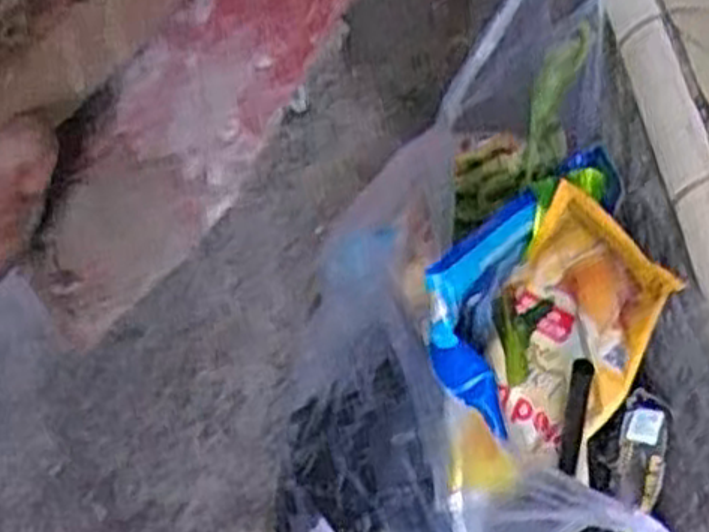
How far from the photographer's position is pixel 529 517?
16.93 inches

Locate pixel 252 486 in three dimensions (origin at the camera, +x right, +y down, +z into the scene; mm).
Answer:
(-61, 131, 651)

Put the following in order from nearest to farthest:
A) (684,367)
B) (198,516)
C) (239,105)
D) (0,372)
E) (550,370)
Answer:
(239,105) → (684,367) → (550,370) → (198,516) → (0,372)

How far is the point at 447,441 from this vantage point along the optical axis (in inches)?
18.88

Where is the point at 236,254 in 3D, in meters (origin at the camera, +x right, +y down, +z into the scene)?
(-0.084, -0.008, 0.784)

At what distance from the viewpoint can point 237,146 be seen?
237mm

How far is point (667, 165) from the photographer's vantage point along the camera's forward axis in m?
0.449

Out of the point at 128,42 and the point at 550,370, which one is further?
the point at 550,370

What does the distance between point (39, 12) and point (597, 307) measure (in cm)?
32.2

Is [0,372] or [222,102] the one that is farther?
[0,372]

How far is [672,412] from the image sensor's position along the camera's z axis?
1.406ft

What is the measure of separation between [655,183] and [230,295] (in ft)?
1.224

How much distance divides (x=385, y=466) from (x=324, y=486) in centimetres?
4.7

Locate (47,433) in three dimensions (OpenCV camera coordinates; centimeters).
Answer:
(-19.2, 10.5, 68.9)

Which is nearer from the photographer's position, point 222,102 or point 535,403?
point 222,102

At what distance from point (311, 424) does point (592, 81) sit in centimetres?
22.4

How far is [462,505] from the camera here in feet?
1.529

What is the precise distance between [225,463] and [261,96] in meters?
0.463

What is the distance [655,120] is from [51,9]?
0.345 m

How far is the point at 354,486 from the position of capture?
1.729ft

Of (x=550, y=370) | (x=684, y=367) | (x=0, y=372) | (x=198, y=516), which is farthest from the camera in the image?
(x=0, y=372)

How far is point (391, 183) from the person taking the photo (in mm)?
607

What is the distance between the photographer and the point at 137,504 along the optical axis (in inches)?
25.63
